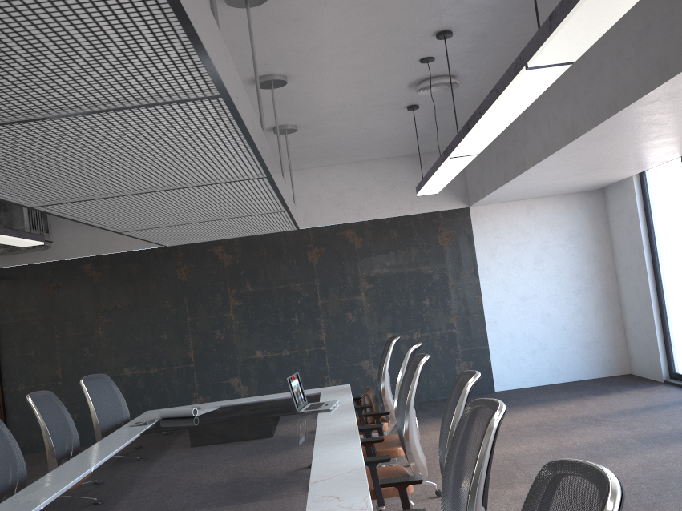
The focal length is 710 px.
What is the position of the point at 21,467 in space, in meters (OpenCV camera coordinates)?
(-2.03, 1.35, 4.50)

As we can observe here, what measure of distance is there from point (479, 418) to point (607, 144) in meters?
4.23

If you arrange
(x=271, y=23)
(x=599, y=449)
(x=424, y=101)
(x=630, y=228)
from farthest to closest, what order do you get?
1. (x=630, y=228)
2. (x=424, y=101)
3. (x=599, y=449)
4. (x=271, y=23)

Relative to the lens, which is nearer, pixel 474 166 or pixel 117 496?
pixel 117 496

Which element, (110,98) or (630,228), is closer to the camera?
(110,98)

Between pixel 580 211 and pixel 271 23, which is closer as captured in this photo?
pixel 271 23

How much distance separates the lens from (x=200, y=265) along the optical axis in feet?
31.8

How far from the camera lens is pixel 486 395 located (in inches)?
372

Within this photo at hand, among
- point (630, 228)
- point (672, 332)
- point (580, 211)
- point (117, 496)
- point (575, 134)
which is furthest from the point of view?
point (580, 211)

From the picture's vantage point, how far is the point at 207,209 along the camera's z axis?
505 cm

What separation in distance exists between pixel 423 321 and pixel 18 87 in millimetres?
8010

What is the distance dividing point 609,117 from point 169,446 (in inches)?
145

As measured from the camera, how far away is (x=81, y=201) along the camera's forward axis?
12.9 feet

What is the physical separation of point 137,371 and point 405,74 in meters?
5.79

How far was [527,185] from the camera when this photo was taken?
320 inches

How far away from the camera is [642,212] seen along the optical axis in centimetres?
880

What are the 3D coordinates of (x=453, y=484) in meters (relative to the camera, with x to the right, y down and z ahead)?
(0.40, 0.80, 2.48)

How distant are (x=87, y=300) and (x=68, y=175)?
6746 millimetres

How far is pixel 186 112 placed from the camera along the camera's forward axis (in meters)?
2.54

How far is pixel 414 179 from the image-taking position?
978cm

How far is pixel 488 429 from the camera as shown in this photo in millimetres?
2255

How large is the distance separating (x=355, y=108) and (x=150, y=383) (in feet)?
16.3

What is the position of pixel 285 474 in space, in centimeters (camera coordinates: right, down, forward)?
(-27, 109, 351)
